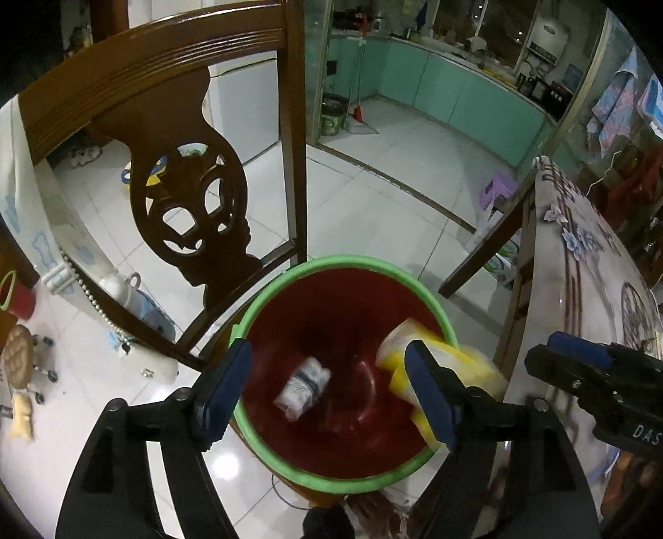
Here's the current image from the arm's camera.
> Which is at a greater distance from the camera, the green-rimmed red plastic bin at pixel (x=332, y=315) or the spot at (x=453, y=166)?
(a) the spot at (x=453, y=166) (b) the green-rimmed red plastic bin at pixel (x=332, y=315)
a
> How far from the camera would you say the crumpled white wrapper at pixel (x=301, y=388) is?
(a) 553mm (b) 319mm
b
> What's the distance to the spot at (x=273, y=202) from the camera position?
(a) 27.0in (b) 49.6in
b
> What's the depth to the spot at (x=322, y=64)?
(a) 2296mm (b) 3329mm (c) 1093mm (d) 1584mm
c
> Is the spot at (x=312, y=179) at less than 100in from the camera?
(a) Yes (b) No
a
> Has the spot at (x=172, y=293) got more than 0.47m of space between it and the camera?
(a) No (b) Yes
b
